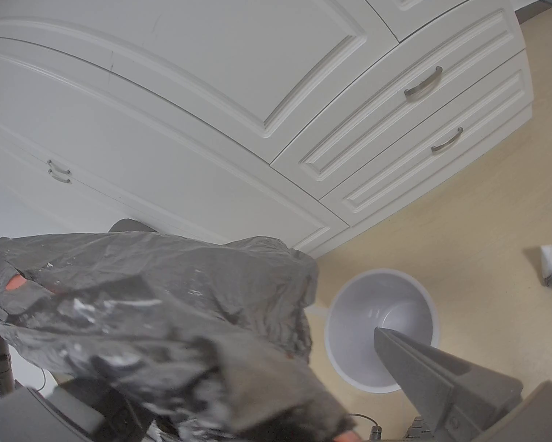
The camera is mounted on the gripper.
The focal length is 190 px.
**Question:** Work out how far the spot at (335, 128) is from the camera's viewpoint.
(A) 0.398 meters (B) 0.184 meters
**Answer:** A

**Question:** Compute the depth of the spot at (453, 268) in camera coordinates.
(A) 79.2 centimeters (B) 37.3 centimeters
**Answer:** B

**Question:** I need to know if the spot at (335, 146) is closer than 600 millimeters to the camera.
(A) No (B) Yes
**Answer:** B

